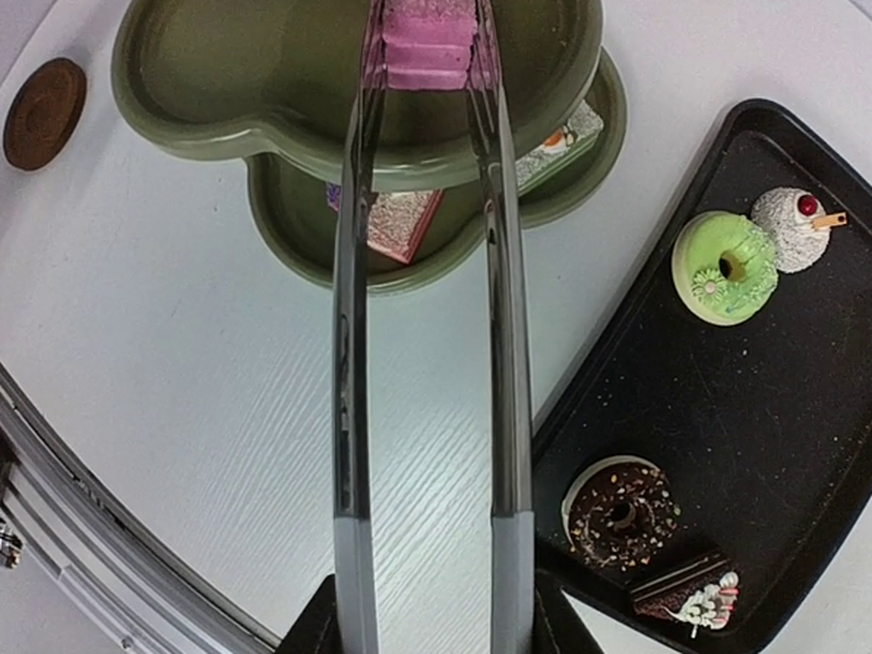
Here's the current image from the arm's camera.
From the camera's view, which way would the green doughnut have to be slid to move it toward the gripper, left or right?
left
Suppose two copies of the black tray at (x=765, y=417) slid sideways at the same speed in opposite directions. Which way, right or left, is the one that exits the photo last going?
left
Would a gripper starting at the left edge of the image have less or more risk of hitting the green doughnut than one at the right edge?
less
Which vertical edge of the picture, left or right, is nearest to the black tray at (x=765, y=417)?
right
